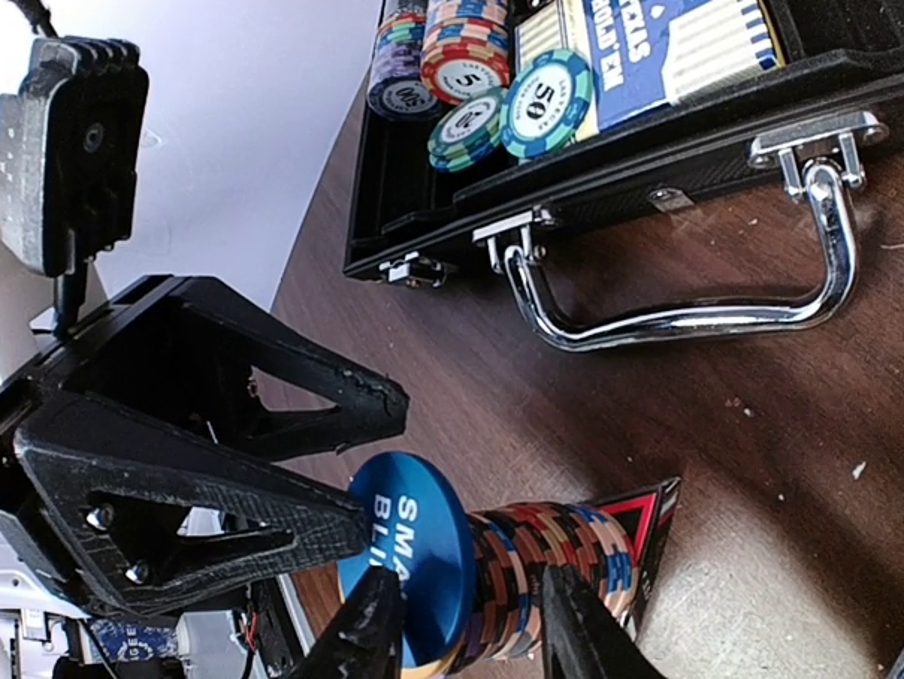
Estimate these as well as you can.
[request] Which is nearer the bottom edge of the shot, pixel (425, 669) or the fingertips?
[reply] Pixel (425, 669) is closer to the bottom edge than the fingertips.
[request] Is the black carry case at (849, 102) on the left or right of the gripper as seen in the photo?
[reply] Hmm, right.
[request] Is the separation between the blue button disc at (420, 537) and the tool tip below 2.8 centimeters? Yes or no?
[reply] yes
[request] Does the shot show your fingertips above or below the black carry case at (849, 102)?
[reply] The fingertips appear below the black carry case at (849, 102) in the shot.
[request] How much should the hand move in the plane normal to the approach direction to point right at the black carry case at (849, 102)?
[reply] Go 7.8 centimeters right and 9.7 centimeters up.
